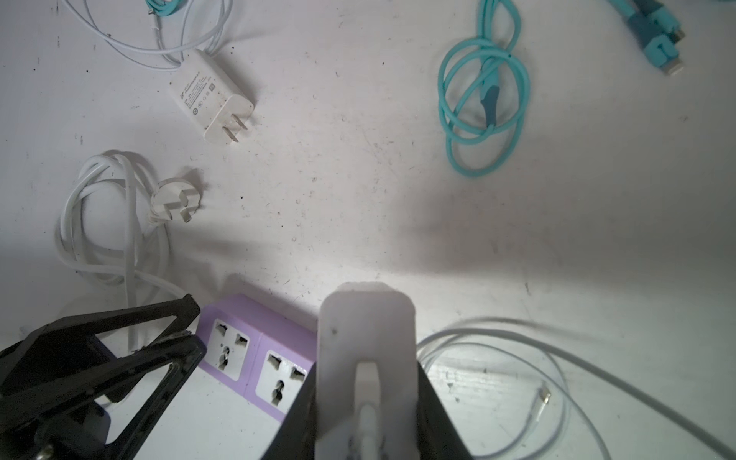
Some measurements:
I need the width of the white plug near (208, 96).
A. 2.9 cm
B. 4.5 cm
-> B
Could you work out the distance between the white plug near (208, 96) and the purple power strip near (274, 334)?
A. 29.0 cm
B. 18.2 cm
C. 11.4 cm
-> B
